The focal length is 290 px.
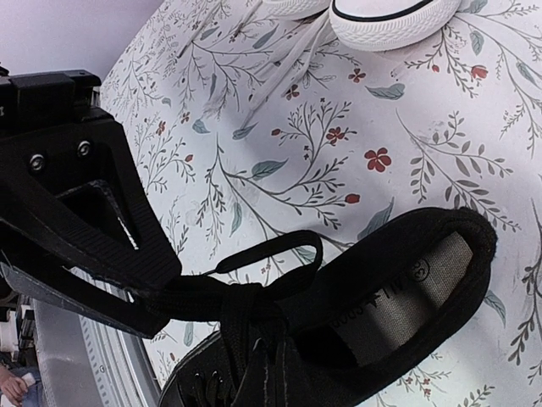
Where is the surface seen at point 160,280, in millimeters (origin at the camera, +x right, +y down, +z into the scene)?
(-35, 25, 84)

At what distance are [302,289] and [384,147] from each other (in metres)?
0.103

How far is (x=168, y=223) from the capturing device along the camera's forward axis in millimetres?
269

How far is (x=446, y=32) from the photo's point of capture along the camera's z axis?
155 millimetres

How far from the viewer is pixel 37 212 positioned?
6.9cm

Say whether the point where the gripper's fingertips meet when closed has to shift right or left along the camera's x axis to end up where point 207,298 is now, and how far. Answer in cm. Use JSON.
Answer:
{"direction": "left", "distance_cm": 2.2}

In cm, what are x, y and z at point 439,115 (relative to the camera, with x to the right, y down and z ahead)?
(10.3, -5.3, 15.1)

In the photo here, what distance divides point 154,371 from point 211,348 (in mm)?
156

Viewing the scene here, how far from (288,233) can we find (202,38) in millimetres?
283

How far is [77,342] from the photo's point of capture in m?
0.353

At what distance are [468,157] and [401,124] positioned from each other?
0.047 metres

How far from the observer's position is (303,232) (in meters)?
0.187

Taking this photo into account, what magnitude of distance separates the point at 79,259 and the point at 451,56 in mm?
228

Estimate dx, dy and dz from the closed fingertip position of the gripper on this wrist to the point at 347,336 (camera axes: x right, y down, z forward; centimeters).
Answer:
(3.6, 1.5, 3.8)

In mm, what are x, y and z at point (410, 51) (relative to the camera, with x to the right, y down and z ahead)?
(97, -106, 169)

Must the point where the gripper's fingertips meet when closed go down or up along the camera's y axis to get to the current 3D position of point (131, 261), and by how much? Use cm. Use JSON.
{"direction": "up", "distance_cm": 3.4}

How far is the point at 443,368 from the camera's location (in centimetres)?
12.0

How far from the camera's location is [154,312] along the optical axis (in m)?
0.088

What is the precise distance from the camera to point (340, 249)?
0.561 ft

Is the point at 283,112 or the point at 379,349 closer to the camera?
the point at 379,349

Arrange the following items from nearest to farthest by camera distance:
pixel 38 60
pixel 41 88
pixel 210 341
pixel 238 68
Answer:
pixel 41 88
pixel 210 341
pixel 238 68
pixel 38 60

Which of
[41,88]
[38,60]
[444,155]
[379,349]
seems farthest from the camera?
[38,60]

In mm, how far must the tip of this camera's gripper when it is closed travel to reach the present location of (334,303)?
32

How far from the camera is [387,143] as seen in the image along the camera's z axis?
16.8 centimetres

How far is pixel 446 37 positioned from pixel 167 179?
282 mm

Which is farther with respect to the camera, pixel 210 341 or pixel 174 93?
pixel 174 93
